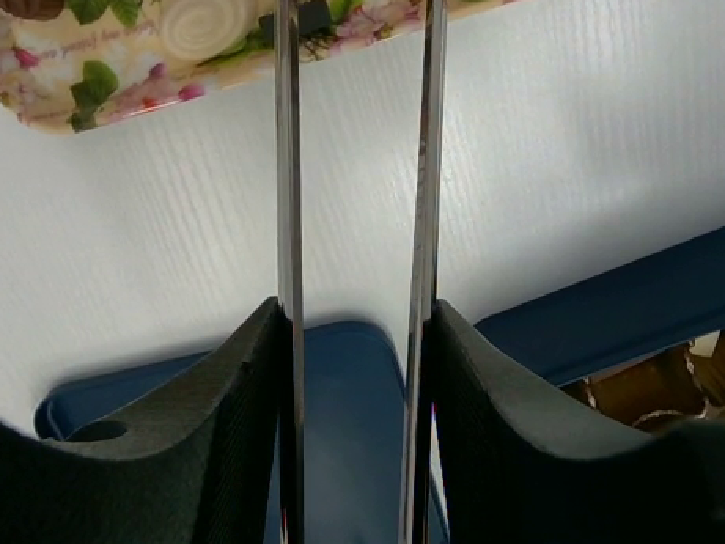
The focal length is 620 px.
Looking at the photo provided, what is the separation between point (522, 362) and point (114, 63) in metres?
0.20

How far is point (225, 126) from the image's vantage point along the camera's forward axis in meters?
0.25

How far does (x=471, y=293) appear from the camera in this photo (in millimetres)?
288

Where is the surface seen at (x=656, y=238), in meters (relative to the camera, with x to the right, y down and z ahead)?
(0.133, -0.015, 0.275)

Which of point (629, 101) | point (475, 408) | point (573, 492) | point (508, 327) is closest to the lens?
point (573, 492)

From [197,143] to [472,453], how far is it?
205 mm

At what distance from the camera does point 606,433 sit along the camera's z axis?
7.0 centimetres

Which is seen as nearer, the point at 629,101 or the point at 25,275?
the point at 629,101

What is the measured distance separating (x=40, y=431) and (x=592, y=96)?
0.31 meters

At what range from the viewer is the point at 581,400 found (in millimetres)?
270

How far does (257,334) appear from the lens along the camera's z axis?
11.7 cm

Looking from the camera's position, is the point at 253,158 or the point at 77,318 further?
the point at 77,318

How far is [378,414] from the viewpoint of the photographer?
1.046 ft

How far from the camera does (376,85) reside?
0.24m

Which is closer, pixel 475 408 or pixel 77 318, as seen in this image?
pixel 475 408

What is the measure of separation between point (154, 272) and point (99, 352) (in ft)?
0.18

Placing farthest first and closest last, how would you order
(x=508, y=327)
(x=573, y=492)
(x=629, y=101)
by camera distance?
(x=508, y=327), (x=629, y=101), (x=573, y=492)

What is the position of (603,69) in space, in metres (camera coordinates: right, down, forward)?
(0.096, -0.081, 0.241)

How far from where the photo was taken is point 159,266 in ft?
0.92

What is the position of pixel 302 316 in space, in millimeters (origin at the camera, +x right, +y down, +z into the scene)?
(-28, 21, 291)

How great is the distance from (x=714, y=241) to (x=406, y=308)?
0.458 feet

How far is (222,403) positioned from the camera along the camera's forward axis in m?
0.09

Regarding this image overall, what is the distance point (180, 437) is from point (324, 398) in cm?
24.9
